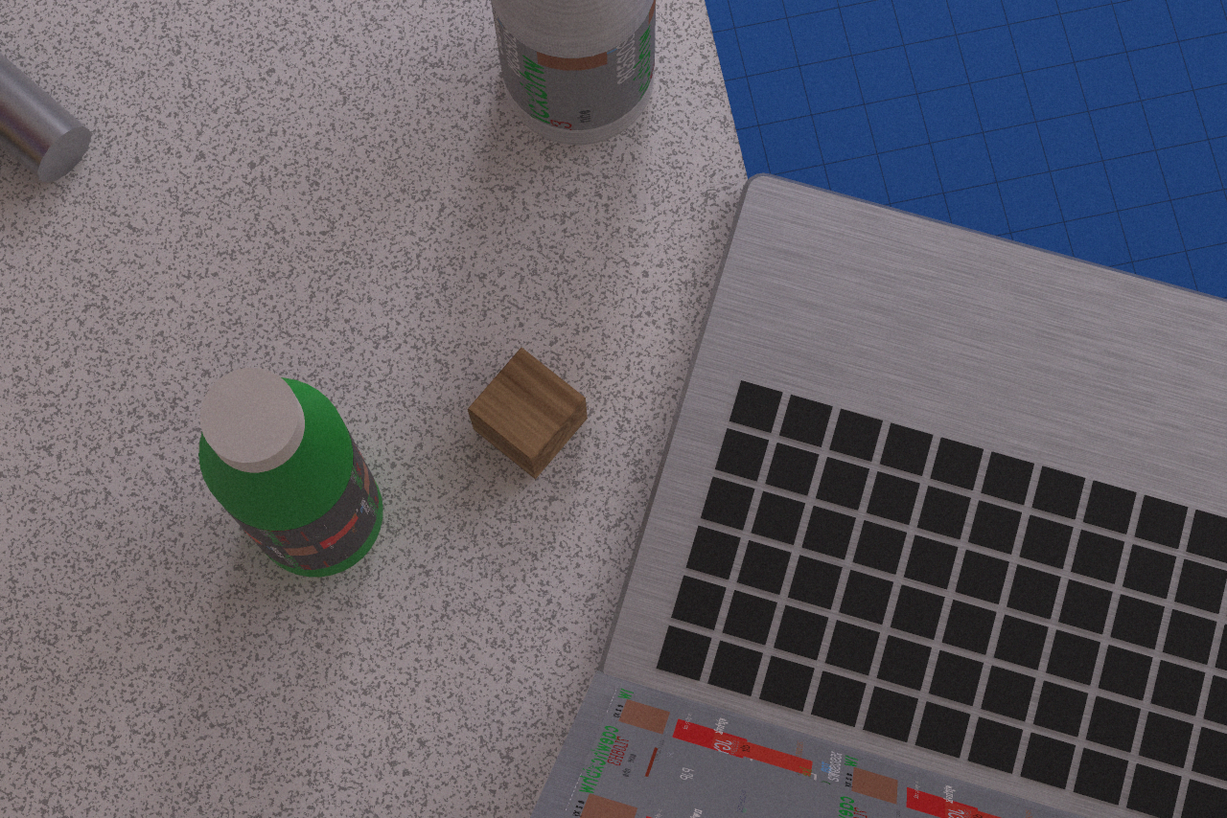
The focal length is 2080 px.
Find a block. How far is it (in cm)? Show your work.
Location: (528, 413)
Edge pixels: (490, 382), (565, 443)
Size in pixels = √((565 − 490)² + (443 − 382)²) = 97 px
Actual size ≈ 3.6 cm
Distance from the camera = focal length × actual size / size in pixels = 2080 × 3.6 / 97 = 77.2 cm
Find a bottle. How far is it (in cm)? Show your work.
Location: (289, 471)
Edge pixels: (231, 516), (344, 425)
Size in pixels = √((344 − 231)² + (516 − 425)²) = 145 px
Actual size ≈ 4.6 cm
Distance from the camera = focal length × actual size / size in pixels = 2080 × 4.6 / 145 = 66.0 cm
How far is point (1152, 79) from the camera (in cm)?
81.1
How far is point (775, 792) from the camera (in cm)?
68.0
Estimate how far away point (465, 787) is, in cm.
74.4
